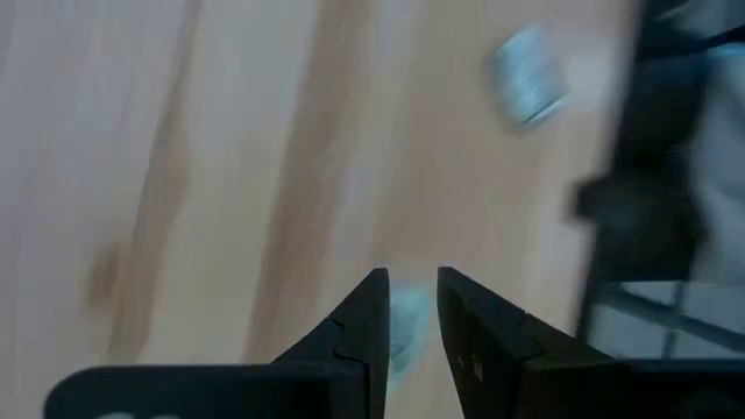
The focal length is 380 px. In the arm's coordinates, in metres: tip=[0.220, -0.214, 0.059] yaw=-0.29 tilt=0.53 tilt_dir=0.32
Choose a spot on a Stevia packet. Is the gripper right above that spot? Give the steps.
Stevia packet: pixel (406, 320)
Going straight down, the gripper lands at: (333, 247)
Error right in the image ~ 0.038 m
Error up in the image ~ -0.040 m
Image right, in the arm's axes = (cos(yaw), sin(yaw)) = (cos(-0.29), sin(-0.29)) = (0.958, -0.286)
Image up, in the arm's axes = (-sin(yaw), cos(yaw)) = (0.286, 0.958)
Move = error right * image right + error up * image up = 0.038 * (0.958, -0.286) + (-0.040) * (0.286, 0.958) = (0.025, -0.049) m
Target = tip + move = (0.220, -0.214) + (0.025, -0.049) = (0.245, -0.263) m
Length of the move = sqrt(0.025**2 + (-0.049)**2) = 0.055 m
Lined up (within 0.02 m)? 0.055 >= 0.02, so no
